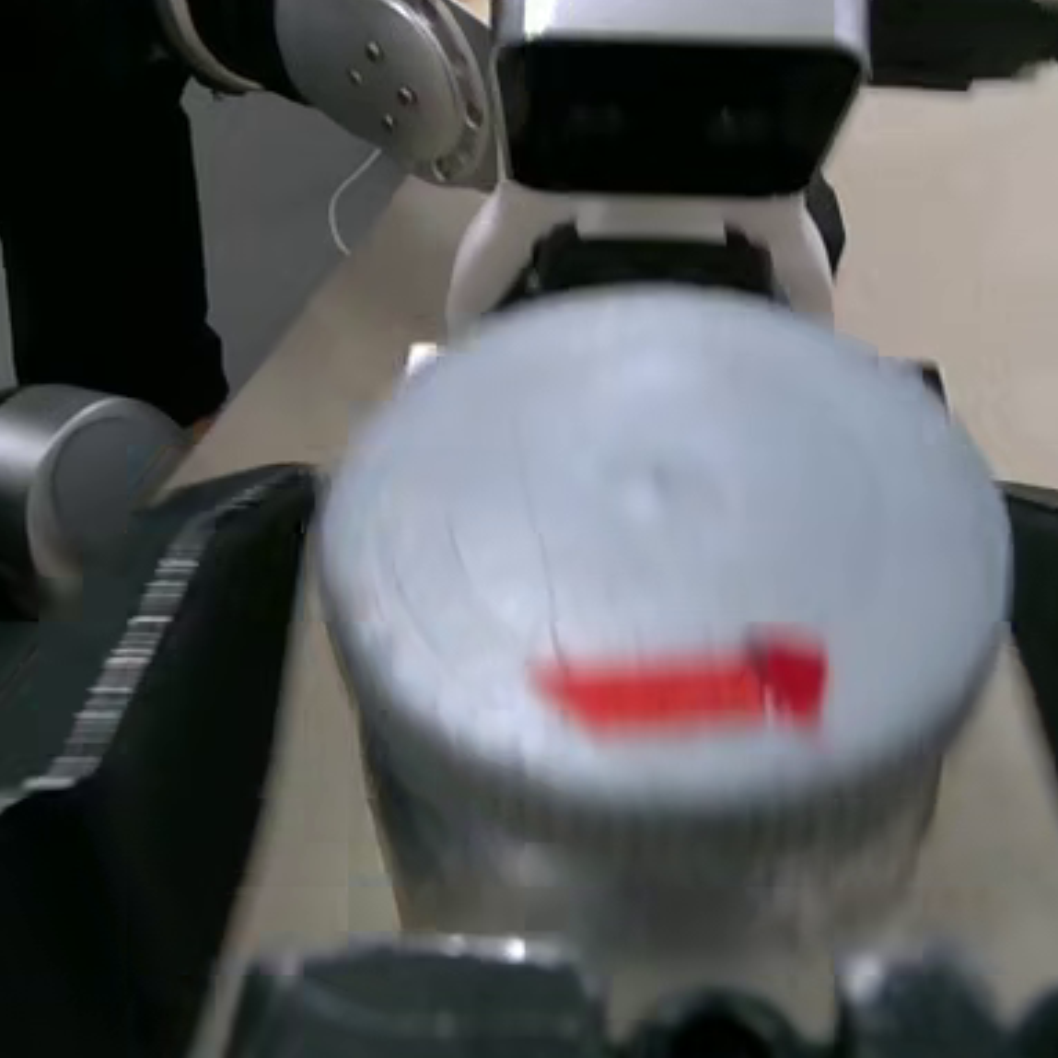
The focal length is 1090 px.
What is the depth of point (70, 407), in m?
0.372
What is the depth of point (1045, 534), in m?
0.082
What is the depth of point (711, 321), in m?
0.094
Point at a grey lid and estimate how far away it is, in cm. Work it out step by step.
Location: (645, 476)
Opposite edges: (316, 549), (1006, 568)
Size in pixels = √((1006 − 316)² + (568 − 549)²) = 690 px
Physical size ≈ 4.9 cm
Depth = focal length × physical size ÷ size in pixels = 1090 × 4.9 ÷ 690 = 7.7 cm
